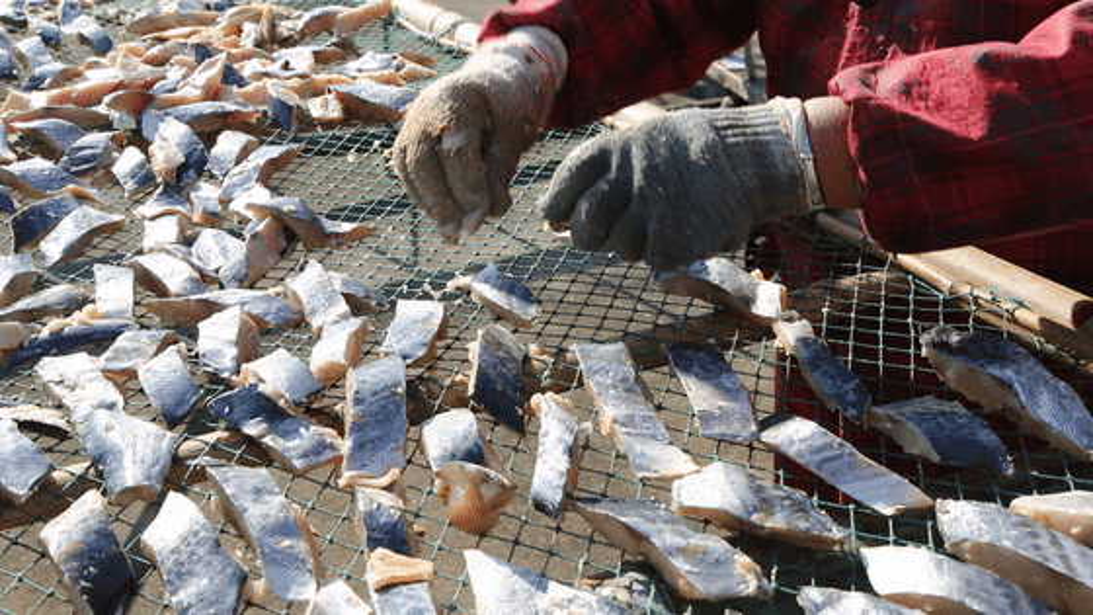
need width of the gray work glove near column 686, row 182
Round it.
9cm
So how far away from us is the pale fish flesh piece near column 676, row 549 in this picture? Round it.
77cm
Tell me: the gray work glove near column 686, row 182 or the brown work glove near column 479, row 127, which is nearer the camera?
the gray work glove
